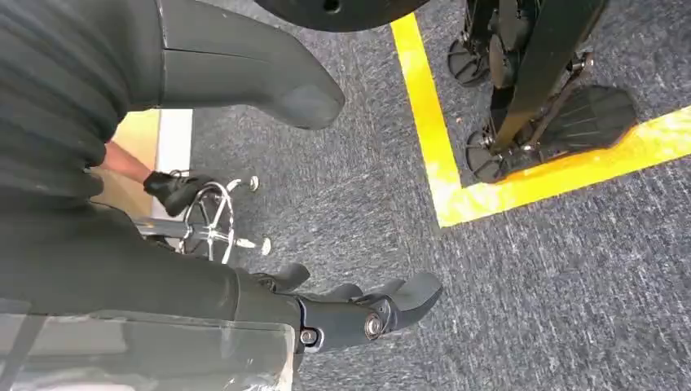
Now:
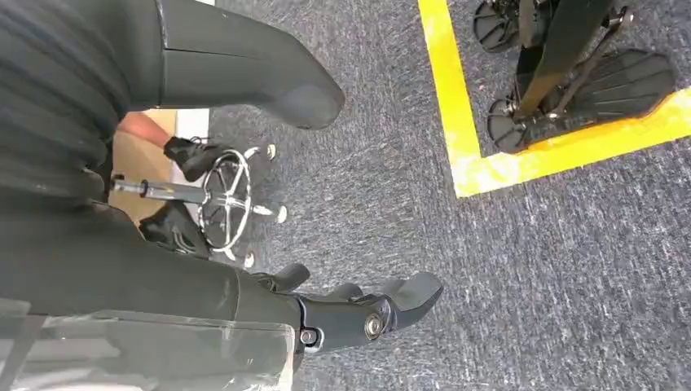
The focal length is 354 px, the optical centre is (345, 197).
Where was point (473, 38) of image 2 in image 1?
[448, 73]
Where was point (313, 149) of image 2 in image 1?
[296, 180]
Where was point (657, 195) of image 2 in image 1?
[629, 223]
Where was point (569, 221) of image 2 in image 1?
[549, 248]
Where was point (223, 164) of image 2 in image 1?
[205, 197]
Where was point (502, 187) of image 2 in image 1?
[483, 217]
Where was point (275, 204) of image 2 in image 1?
[258, 237]
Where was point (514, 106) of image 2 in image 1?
[490, 139]
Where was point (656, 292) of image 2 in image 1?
[636, 318]
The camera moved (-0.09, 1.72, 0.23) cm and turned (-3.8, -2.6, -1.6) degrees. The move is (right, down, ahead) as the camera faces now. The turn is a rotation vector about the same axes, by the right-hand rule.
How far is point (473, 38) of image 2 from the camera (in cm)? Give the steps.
Same point in image 1: (448, 73)
Lens distortion: small
Without the rotation = (448, 73) rotated by (3.8, 2.6, 1.6) degrees = (473, 47)
Shift in y = 47 - 38 = 9 px, too small to triangulate
Estimated depth ≈ 66.5 cm
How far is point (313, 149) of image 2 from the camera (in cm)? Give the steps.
Same point in image 1: (296, 180)
Lens distortion: small
Without the rotation = (296, 180) rotated by (3.8, 2.6, 1.6) degrees = (313, 155)
Shift in y = 155 - 149 = 6 px, too small to triangulate
Estimated depth ≈ 92.2 cm
